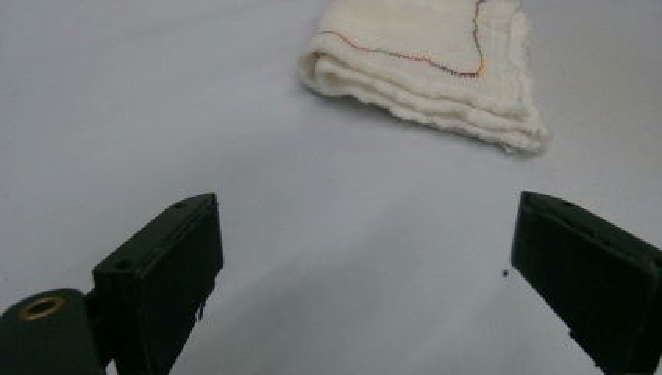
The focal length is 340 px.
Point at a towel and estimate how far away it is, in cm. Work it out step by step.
Location: (423, 58)
Edges: (302, 76), (526, 76)
Span in pixels = 526 - 302 = 224 px
Physical span: about 14.0 cm
Depth = focal length * physical span / span in pixels = 340 * 14.0 / 224 = 21.2 cm
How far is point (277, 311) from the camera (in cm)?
12.5
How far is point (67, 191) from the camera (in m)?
0.147
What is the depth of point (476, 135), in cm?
18.4
